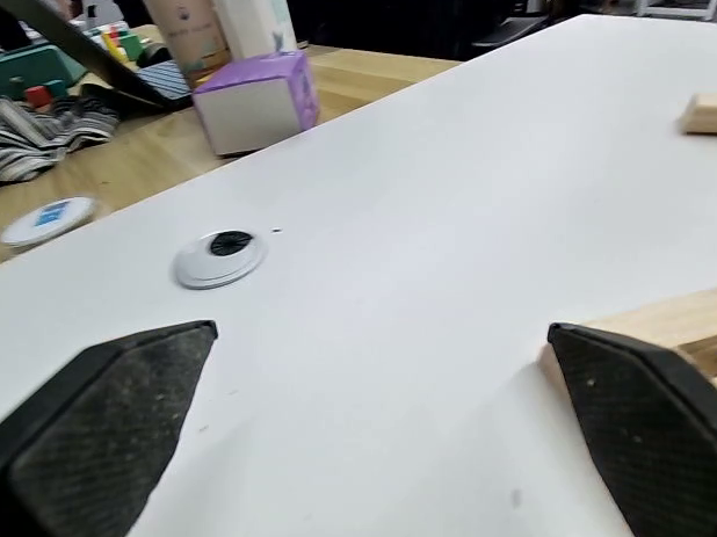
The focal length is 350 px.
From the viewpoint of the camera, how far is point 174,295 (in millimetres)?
213

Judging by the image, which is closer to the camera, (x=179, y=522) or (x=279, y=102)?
(x=179, y=522)

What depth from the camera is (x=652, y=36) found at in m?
0.438

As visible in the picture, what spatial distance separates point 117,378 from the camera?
0.063 m

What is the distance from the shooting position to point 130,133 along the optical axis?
1.681 feet

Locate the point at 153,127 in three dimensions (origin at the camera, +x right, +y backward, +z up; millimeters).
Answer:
(-282, -520, 193)

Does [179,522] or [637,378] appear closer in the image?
[637,378]

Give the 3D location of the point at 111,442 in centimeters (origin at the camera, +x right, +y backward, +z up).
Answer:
(-4.2, -6.0, -3.0)

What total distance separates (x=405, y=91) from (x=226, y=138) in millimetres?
206

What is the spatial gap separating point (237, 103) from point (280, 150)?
74 mm

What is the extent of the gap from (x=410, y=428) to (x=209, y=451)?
8.0cm

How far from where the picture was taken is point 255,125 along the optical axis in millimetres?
388

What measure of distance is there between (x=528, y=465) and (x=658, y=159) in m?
0.236

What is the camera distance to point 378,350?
157 millimetres

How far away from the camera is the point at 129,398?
0.065 metres

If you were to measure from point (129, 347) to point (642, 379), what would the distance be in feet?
0.310

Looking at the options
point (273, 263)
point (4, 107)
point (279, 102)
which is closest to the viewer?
point (273, 263)

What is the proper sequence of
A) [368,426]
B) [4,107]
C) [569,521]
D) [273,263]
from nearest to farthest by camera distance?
[569,521], [368,426], [273,263], [4,107]

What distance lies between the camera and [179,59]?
50.2cm

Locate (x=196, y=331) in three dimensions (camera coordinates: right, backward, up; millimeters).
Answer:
(-41, -90, -16)

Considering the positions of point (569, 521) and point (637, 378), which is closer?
point (637, 378)

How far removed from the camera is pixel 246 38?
451mm
